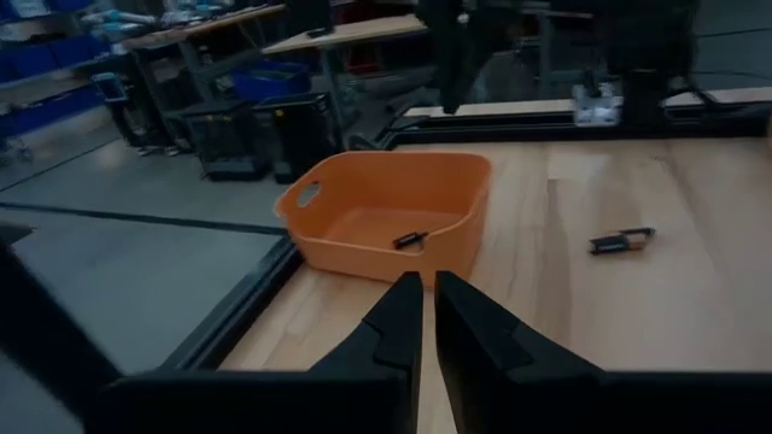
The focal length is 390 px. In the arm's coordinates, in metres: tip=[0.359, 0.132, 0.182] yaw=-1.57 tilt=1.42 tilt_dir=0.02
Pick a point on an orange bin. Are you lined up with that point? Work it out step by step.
Orange bin: at (392, 194)
Where the gripper would land if it went straight down: below the image
Offset right in the image ~ -0.027 m
Offset up in the image ~ 0.343 m
Image right, in the arm's axes = (cos(yaw), sin(yaw)) = (cos(-1.57), sin(-1.57)) = (0.001, -1.000)
Image up, in the arm's axes = (-sin(yaw), cos(yaw)) = (1.000, 0.001)
Move = offset right * image right + offset up * image up = -0.027 * (0.001, -1.000) + 0.343 * (1.000, 0.001) = (0.343, 0.027) m
Goal = tip + move = (0.359, 0.132) + (0.343, 0.027) = (0.702, 0.159) m
Length of the move = sqrt(0.343**2 + 0.027**2) = 0.344 m
Lined up (within 0.02 m)? 0.344 >= 0.02, so no
